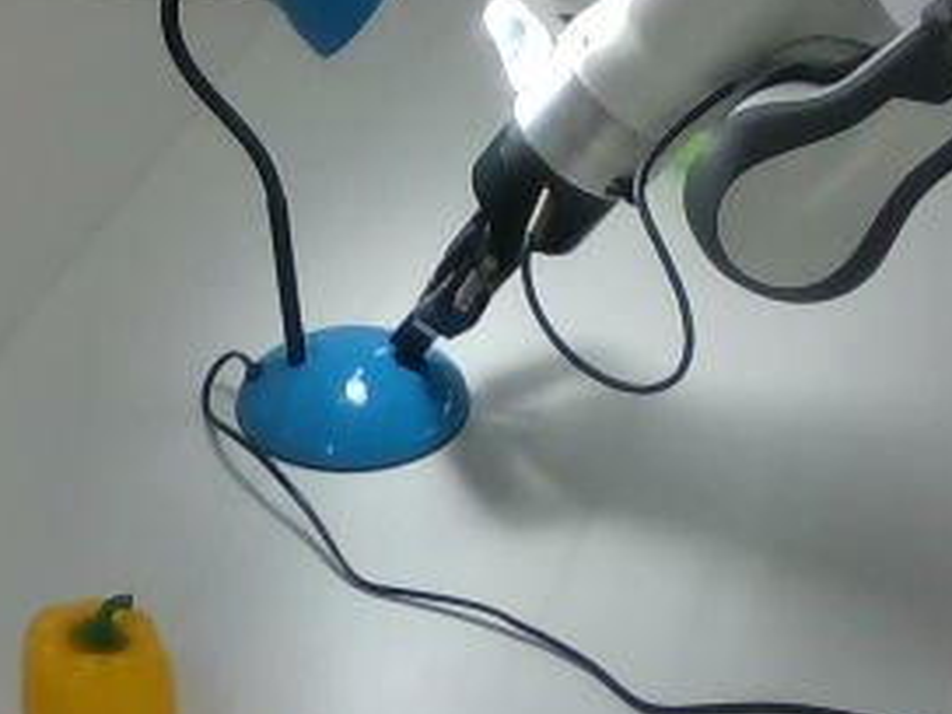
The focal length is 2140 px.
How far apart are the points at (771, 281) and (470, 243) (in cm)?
22.2
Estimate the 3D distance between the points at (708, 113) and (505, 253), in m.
0.136
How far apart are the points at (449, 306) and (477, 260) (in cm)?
2.9
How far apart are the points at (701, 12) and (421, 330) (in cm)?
28.0
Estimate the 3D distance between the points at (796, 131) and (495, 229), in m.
0.217
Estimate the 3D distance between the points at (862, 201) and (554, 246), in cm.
21.7
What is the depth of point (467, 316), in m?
1.159
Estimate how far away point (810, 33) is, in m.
1.045
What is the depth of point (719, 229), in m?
1.004
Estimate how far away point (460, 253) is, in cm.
118.7
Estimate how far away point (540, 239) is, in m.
1.146
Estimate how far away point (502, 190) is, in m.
1.137
